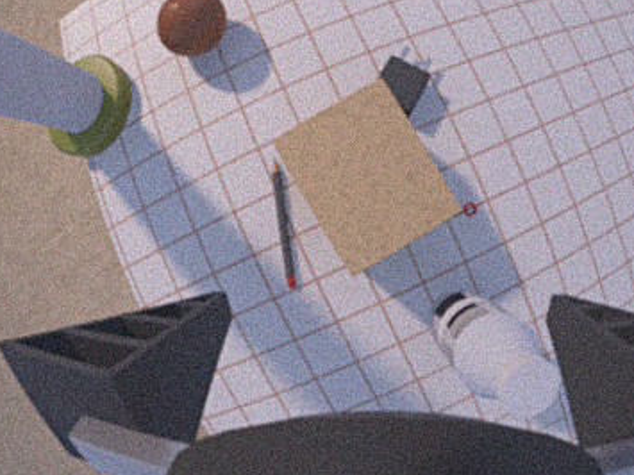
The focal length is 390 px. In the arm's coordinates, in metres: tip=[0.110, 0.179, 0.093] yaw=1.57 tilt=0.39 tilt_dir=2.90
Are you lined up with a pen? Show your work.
Pen: at (283, 225)
Going straight down, the gripper lands at: (367, 254)
Error right in the image ≈ -0.059 m
Error up in the image ≈ 0.015 m
Image right, in the arm's axes = (cos(yaw), sin(yaw)) = (cos(1.57), sin(1.57)) = (0.001, 1.000)
Image up, in the arm's axes = (-sin(yaw), cos(yaw)) = (-1.000, 0.001)
Move = error right · image right + error up · image up = -0.059 · (0.001, 1.000) + 0.015 · (-1.000, 0.001) = (-0.015, -0.059) m
Goal = tip + move = (0.110, 0.179) + (-0.015, -0.059) = (0.095, 0.120) m
Distance to move = √((-0.015)² + (-0.059)²) = 0.061 m
Lined up (within 0.02 m)? 0.061 ≥ 0.02, so no
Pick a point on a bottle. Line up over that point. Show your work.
Bottle: at (493, 352)
Going straight down, the gripper lands at: (367, 254)
Error right in the image ≈ 0.061 m
Error up in the image ≈ -0.046 m
Image right, in the arm's axes = (cos(yaw), sin(yaw)) = (cos(1.57), sin(1.57)) = (0.001, 1.000)
Image up, in the arm's axes = (-sin(yaw), cos(yaw)) = (-1.000, 0.001)
Move = error right · image right + error up · image up = 0.061 · (0.001, 1.000) + (-0.046) · (-1.000, 0.001) = (0.046, 0.061) m
Goal = tip + move = (0.110, 0.179) + (0.046, 0.061) = (0.156, 0.240) m
Distance to move = √(0.046² + 0.061²) = 0.076 m
Lined up already (within 0.02 m)? 0.076 ≥ 0.02, so no
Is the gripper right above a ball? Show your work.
Ball: at (191, 22)
Going straight down, the gripper lands at: (367, 254)
Error right in the image ≈ -0.123 m
Error up in the image ≈ 0.158 m
Image right, in the arm's axes = (cos(yaw), sin(yaw)) = (cos(1.57), sin(1.57)) = (0.001, 1.000)
Image up, in the arm's axes = (-sin(yaw), cos(yaw)) = (-1.000, 0.001)
Move = error right · image right + error up · image up = -0.123 · (0.001, 1.000) + 0.158 · (-1.000, 0.001) = (-0.158, -0.123) m
Goal = tip + move = (0.110, 0.179) + (-0.158, -0.123) = (-0.048, 0.056) m
Distance to move = √((-0.158)² + (-0.123)²) = 0.200 m
Lined up (within 0.02 m)? 0.200 ≥ 0.02, so no
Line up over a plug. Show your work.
Plug: at (406, 81)
Going straight down, the gripper lands at: (367, 254)
Error right in the image ≈ 0.030 m
Error up in the image ≈ 0.118 m
Image right, in the arm's axes = (cos(yaw), sin(yaw)) = (cos(1.57), sin(1.57)) = (0.001, 1.000)
Image up, in the arm's axes = (-sin(yaw), cos(yaw)) = (-1.000, 0.001)
Move = error right · image right + error up · image up = 0.030 · (0.001, 1.000) + 0.118 · (-1.000, 0.001) = (-0.118, 0.030) m
Goal = tip + move = (0.110, 0.179) + (-0.118, 0.030) = (-0.008, 0.209) m
Distance to move = √((-0.118)² + 0.030²) = 0.122 m
Lined up already (within 0.02 m)? 0.122 ≥ 0.02, so no
